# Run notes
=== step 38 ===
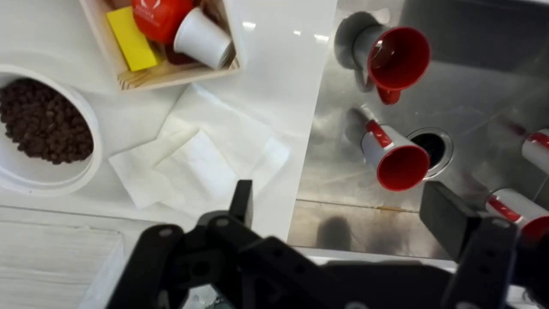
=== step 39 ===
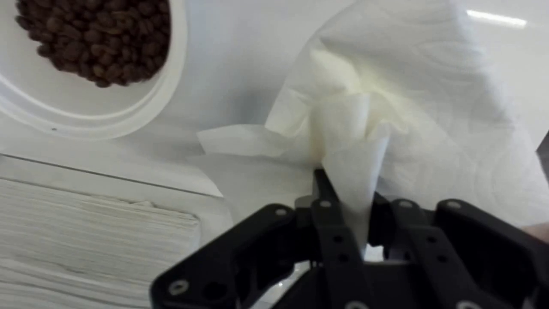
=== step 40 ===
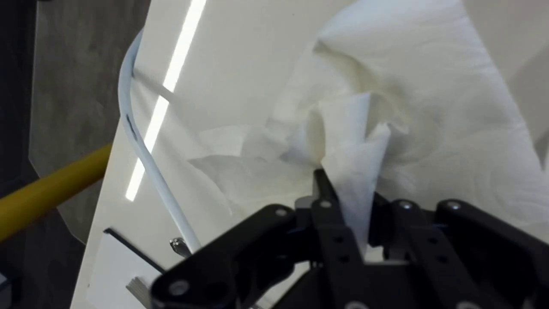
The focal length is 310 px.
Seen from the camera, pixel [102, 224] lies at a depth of 0.420 m.
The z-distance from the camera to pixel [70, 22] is 1.494 m.
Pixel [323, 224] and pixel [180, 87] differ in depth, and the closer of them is pixel [323, 224].
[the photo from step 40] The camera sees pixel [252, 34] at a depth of 0.230 m.
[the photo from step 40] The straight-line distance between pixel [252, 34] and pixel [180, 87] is 0.084 m.
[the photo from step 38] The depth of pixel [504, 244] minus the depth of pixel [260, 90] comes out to -0.292 m.
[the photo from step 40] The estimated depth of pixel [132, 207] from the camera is 0.379 m.
